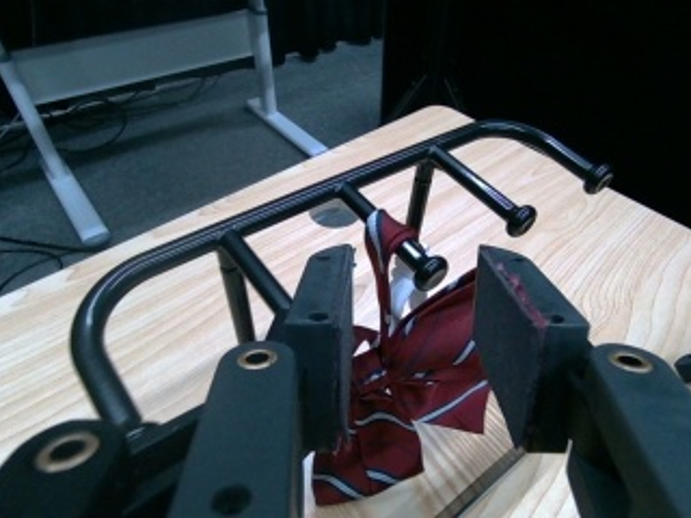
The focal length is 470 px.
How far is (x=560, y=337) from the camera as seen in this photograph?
0.071 meters

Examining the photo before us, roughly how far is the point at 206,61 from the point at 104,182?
51.0cm

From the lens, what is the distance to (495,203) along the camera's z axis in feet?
0.542

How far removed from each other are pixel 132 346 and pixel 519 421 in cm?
31.9

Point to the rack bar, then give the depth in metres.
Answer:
(266,216), 0.156 metres

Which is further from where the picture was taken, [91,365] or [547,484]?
[547,484]

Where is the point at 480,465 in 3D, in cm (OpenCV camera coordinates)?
(8.1, 12.3, 27.4)

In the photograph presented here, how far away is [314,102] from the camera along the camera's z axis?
1.910 m

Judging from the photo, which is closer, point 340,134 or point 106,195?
point 106,195

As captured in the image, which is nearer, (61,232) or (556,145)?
(556,145)

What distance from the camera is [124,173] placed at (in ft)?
5.062

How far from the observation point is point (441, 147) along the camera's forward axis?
18.7 cm

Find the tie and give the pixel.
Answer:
(417, 372)

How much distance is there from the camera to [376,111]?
187.7 cm

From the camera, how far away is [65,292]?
1.231 feet

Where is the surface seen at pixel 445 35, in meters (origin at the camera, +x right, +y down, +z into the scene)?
(0.257, -0.569, 1.177)

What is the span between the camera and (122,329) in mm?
352

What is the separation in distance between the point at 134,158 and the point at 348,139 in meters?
0.734

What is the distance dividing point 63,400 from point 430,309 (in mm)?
254
